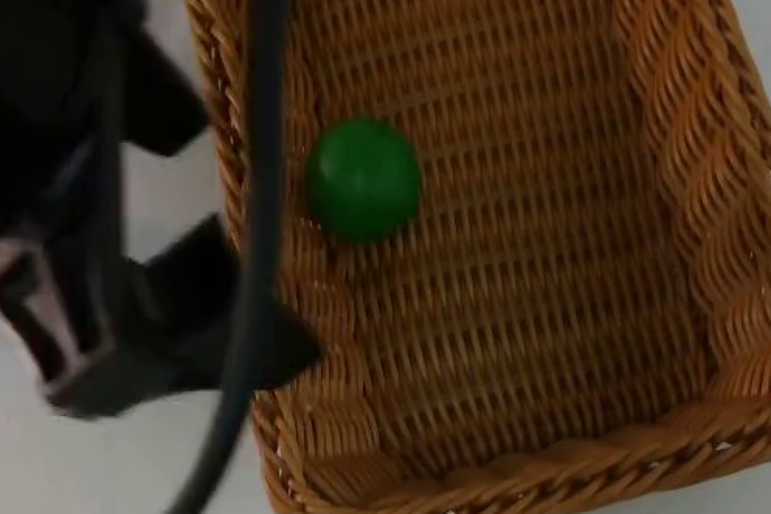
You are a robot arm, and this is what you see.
Question: is the ball thinner than 10 centimeters across
Answer: Yes

Question: Which one is deeper in the image, the basket or the ball?
Answer: ball

